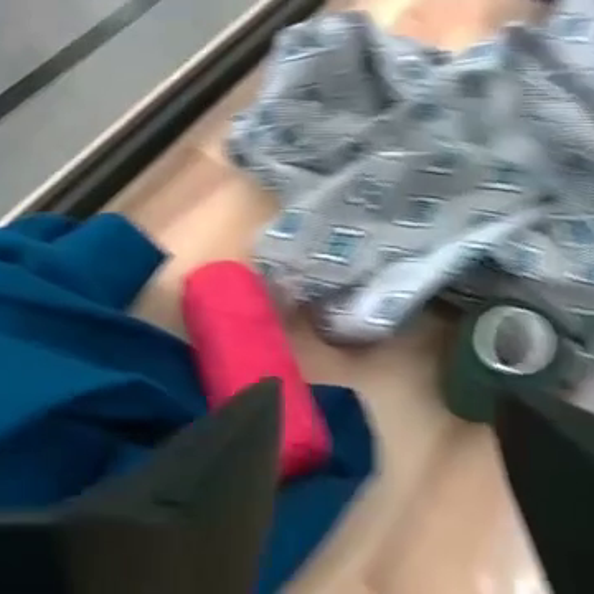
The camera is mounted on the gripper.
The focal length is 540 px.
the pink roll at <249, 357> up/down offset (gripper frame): down 4.8 cm
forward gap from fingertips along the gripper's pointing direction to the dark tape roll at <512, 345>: 11.6 cm
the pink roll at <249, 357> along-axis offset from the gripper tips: 11.6 cm
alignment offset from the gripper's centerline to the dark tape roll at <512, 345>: right 6.3 cm / down 4.2 cm
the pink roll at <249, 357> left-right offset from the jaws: left 5.1 cm
